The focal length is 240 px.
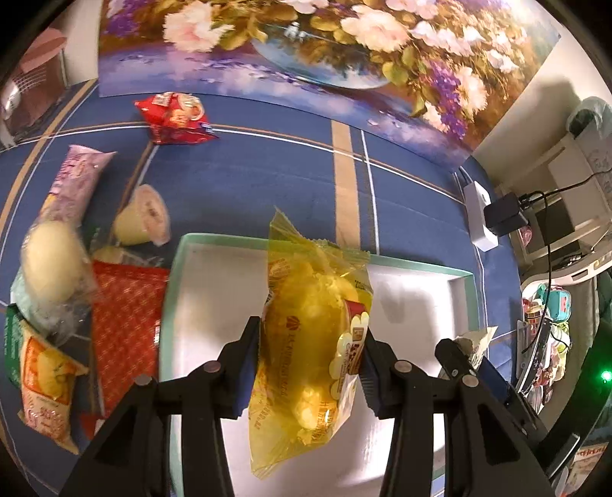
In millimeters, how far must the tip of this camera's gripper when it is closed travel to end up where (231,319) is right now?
63

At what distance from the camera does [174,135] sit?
16.1cm

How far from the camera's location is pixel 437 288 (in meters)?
0.24

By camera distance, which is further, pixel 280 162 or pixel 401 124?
pixel 401 124

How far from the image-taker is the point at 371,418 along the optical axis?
17.0cm

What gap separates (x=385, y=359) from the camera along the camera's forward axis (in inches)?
3.33

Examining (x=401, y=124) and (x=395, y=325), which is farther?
(x=401, y=124)

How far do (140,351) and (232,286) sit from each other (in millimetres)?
85

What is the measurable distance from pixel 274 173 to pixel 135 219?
13.6 centimetres

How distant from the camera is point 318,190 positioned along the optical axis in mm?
227

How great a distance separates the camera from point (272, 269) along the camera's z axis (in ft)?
0.34

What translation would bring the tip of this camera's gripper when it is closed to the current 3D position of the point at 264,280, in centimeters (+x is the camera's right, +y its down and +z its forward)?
(-3.1, -2.0, 4.8)

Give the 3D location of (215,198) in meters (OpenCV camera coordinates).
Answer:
(-0.079, -0.056, 0.190)

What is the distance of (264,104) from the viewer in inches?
9.73

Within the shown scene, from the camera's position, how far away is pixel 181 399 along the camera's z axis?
0.06 metres

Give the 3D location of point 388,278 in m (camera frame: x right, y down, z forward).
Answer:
(0.080, 0.016, 0.217)

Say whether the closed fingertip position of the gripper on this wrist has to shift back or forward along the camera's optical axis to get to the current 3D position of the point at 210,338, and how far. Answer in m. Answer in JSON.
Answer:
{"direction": "forward", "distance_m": 0.024}

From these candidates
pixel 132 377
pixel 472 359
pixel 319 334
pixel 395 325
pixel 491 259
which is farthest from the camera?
pixel 491 259

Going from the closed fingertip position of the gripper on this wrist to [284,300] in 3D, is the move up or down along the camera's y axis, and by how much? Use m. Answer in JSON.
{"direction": "up", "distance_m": 0.019}

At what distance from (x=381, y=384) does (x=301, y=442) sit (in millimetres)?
50

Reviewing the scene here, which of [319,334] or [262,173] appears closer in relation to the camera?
[319,334]

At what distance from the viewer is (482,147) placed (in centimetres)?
37.9

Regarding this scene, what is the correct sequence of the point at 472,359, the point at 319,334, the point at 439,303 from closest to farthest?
the point at 319,334
the point at 472,359
the point at 439,303

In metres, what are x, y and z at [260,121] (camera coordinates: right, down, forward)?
(-0.052, -0.164, 0.235)

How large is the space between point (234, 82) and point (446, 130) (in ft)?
1.01

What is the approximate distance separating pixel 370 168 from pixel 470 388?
10.30 inches

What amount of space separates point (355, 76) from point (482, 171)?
419 millimetres
